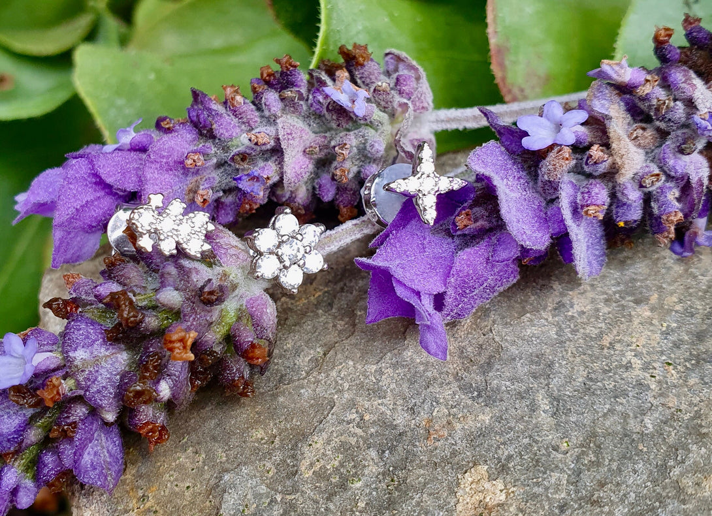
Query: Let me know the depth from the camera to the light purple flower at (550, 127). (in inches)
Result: around 3.8 inches
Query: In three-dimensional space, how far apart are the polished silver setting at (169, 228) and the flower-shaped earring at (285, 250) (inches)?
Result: around 0.5 inches
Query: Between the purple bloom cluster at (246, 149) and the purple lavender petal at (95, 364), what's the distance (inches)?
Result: around 1.1 inches
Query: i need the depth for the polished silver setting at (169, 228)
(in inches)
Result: around 3.7 inches
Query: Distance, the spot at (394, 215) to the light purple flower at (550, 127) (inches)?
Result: around 0.8 inches
